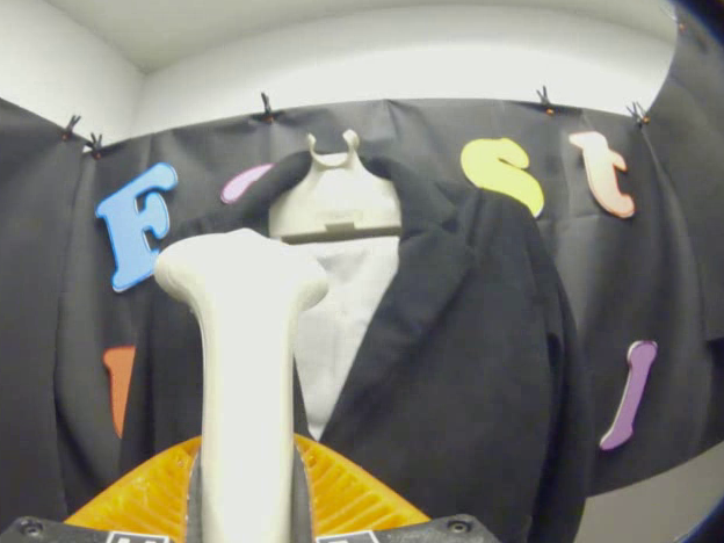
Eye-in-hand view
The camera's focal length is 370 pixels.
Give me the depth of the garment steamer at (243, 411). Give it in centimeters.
~10.7 centimeters

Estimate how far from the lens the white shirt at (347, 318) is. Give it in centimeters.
~31.5 centimeters

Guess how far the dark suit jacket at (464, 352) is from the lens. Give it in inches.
~11.6 inches

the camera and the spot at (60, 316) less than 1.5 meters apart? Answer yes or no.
yes

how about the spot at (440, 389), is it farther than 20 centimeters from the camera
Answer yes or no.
yes

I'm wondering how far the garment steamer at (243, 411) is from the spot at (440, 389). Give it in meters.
~0.210 meters

